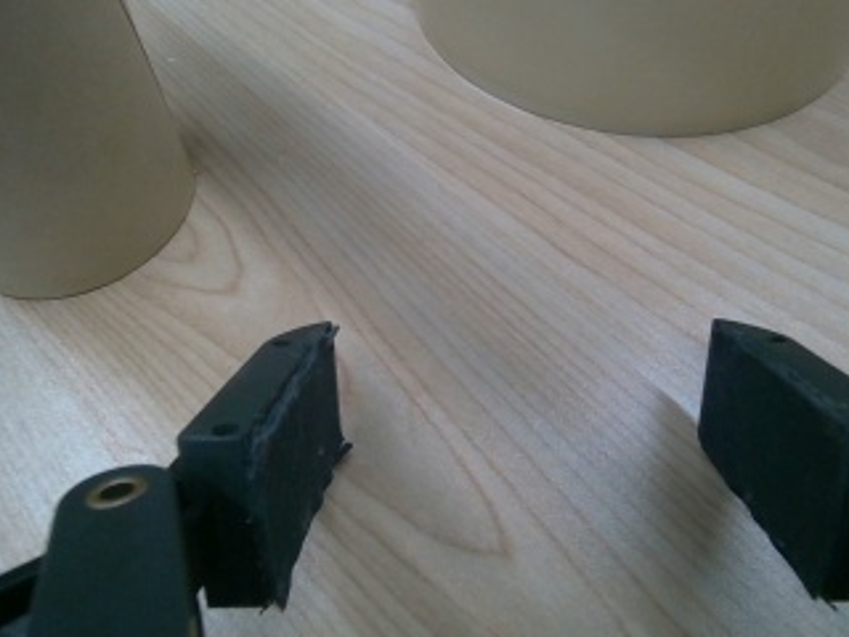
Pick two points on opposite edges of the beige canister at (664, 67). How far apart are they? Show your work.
Real size: about 10.0 cm
Opposite edges: (455, 67), (845, 67)
Size in pixels = 845 - 455 = 390 px
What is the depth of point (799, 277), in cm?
12.4
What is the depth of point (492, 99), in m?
0.152
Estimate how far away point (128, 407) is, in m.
0.109
